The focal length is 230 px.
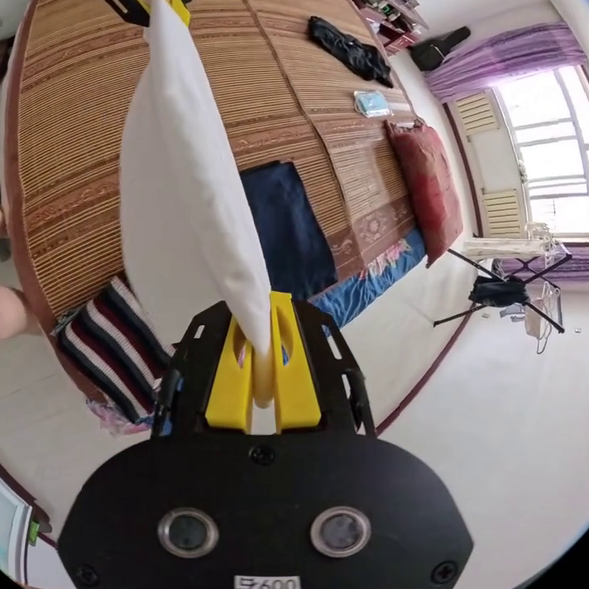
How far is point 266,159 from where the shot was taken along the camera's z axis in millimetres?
612

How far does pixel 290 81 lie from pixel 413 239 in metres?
0.859

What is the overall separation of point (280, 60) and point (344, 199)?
617mm

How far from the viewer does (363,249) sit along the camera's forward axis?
83.2cm

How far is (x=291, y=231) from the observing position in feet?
1.895

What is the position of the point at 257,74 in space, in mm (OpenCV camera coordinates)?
(-106, -760, 573)

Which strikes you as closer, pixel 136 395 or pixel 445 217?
pixel 136 395

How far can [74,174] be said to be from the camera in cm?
36.5

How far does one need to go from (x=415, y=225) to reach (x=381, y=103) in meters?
0.641

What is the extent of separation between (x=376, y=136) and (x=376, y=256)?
53.8cm

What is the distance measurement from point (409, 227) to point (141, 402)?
1204 mm

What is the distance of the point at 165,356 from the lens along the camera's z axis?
485 millimetres

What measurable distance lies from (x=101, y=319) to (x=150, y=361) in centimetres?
15.4

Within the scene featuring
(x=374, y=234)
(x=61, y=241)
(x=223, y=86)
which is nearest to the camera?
(x=61, y=241)

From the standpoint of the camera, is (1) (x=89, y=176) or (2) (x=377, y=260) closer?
(1) (x=89, y=176)

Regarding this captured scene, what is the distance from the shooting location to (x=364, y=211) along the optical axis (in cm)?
82.2

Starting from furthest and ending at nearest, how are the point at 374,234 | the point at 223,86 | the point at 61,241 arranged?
1. the point at 374,234
2. the point at 223,86
3. the point at 61,241

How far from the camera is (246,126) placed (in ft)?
1.888

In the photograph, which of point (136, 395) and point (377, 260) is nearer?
point (136, 395)

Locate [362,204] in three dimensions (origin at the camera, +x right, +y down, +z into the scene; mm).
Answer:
(262, -328, 816)

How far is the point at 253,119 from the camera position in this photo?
1.921 ft

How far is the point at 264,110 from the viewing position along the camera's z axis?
0.600 metres

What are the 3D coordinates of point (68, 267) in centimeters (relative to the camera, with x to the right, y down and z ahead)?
(-53.1, -4.9, 38.3)
